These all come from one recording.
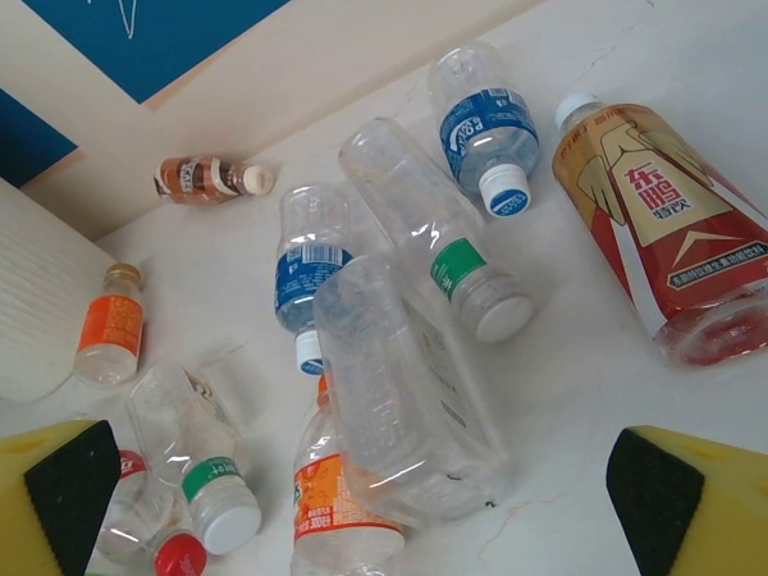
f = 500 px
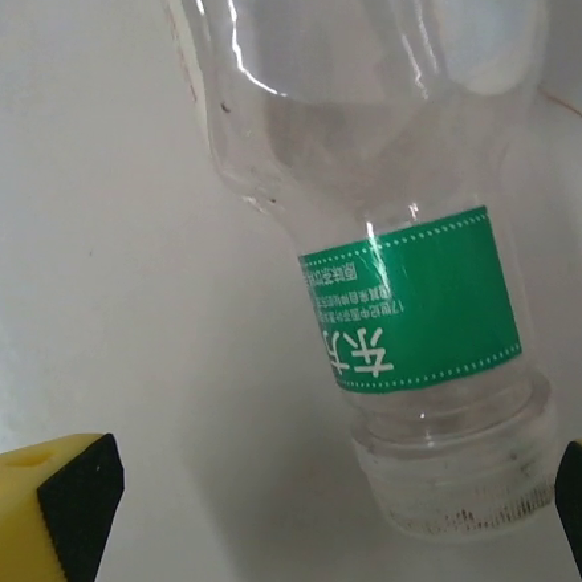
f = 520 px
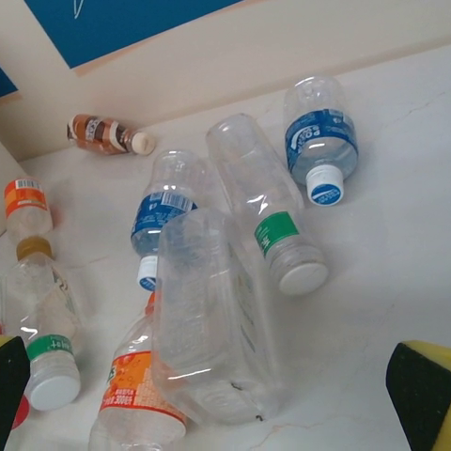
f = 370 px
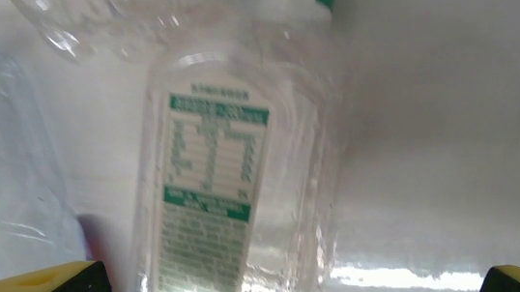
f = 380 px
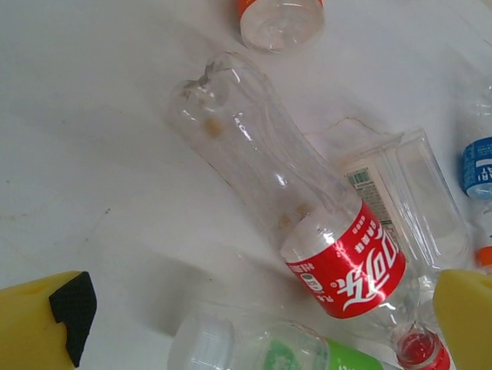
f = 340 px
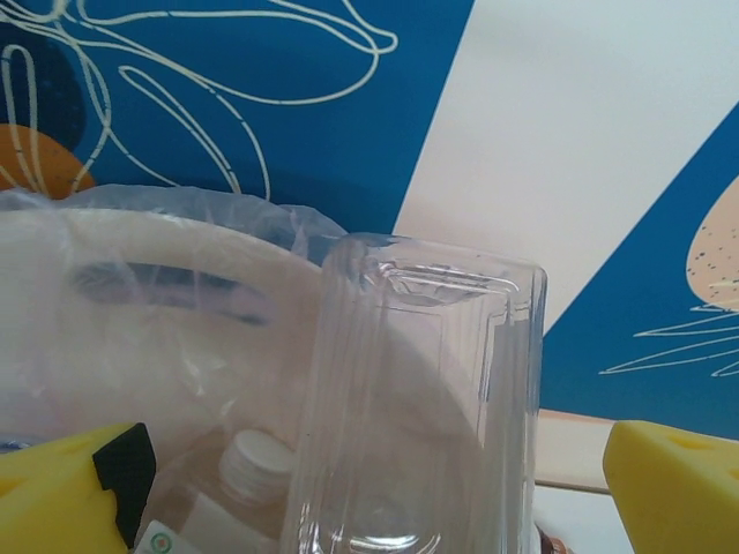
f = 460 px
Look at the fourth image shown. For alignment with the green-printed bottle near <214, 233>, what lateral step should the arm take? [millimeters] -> 22 millimeters to the left
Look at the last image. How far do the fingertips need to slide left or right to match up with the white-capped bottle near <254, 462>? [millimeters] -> 64 millimeters to the left
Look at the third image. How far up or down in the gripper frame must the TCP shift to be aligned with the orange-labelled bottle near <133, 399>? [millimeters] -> 132 millimeters down
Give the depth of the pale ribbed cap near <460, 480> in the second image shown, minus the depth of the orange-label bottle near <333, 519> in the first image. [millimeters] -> -167 millimeters
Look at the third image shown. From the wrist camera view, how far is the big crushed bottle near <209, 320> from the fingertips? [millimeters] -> 123 millimeters
